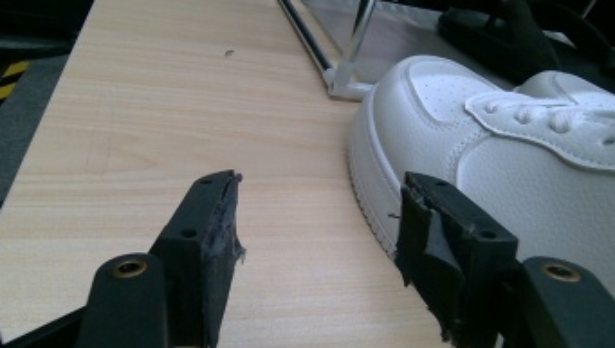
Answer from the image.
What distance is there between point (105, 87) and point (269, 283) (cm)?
17.1 cm
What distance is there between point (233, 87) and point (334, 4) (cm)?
25.8 cm
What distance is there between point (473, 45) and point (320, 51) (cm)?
20.4 cm
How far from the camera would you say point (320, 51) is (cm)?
34.0 cm
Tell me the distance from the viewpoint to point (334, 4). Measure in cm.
47.7 cm
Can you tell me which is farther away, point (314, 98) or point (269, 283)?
point (314, 98)
